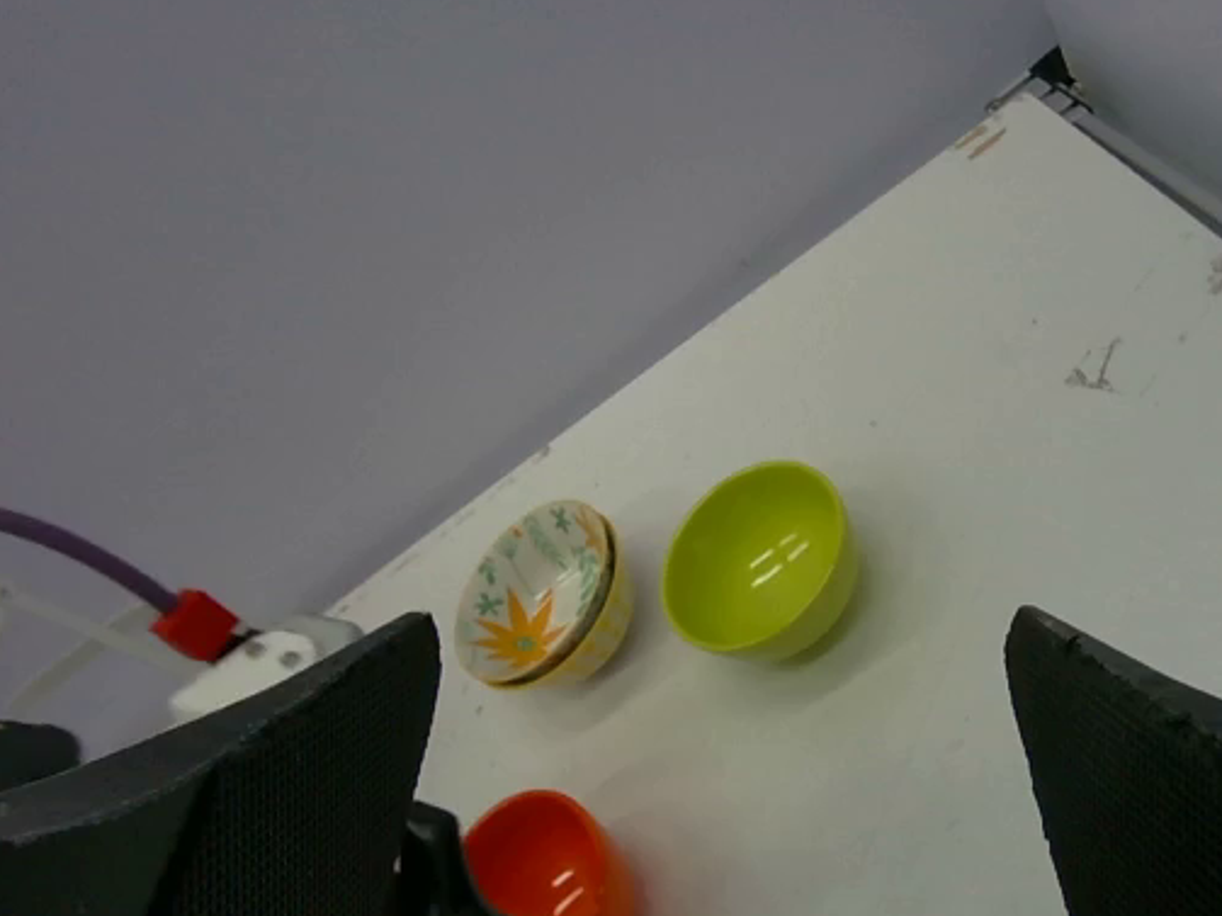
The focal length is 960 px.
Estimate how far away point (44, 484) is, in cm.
69.5
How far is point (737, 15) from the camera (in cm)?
61.3
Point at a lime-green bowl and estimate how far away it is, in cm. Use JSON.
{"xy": [764, 557], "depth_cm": 52.9}
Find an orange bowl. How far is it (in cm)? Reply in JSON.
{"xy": [547, 863], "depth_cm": 49.1}
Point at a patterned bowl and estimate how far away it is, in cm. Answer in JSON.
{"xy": [535, 594], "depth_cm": 61.8}
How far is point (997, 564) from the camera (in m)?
0.47
